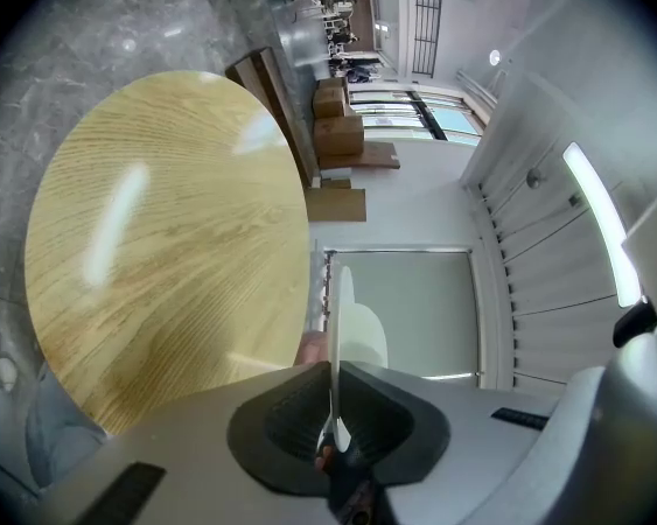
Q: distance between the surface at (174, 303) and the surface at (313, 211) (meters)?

Approximately 2.413m.

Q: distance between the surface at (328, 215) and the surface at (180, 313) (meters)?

Approximately 2.368m.

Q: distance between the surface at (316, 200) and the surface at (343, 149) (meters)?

Approximately 0.830m.

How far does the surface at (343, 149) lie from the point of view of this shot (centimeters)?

It's 233.3cm away.

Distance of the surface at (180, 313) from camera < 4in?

No

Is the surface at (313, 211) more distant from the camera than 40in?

Yes

